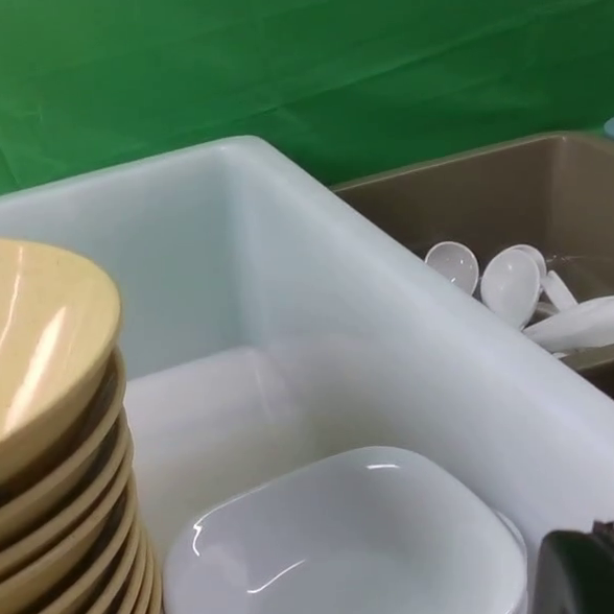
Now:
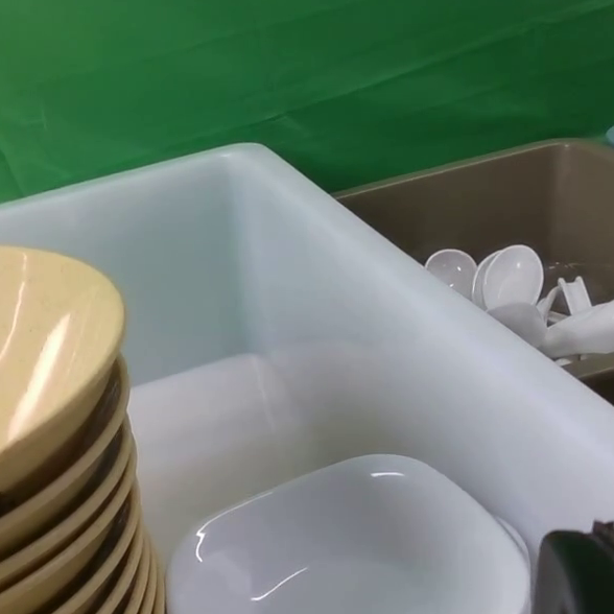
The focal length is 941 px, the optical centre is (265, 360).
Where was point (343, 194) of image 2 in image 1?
[339, 187]
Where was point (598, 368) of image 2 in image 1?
[596, 360]
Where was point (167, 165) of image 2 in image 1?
[164, 158]
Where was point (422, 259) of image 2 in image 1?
[421, 253]
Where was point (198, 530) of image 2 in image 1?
[195, 523]
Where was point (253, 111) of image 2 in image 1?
[250, 103]
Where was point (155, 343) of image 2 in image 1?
[152, 336]
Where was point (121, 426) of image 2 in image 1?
[117, 419]
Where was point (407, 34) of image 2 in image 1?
[405, 26]
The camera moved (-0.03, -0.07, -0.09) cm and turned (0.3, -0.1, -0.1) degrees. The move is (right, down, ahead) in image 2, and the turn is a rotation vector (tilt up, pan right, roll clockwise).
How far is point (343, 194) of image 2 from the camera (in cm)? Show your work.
Match in image 1: (339, 187)
Lens distortion: small
Corrected for the turn = (339, 187) rotated by (-0.3, 0.1, 0.1) degrees = (341, 192)
Shift in x = 341 − 343 = -2 px, too small to triangulate
Estimated depth ≈ 67.5 cm
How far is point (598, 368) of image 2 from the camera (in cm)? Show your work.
Match in image 1: (596, 360)
Lens distortion: small
Corrected for the turn = (596, 360) rotated by (-0.3, 0.1, 0.1) degrees = (598, 366)
Shift in y = 366 − 368 = -2 px, too small to triangulate
Estimated depth ≈ 45.1 cm
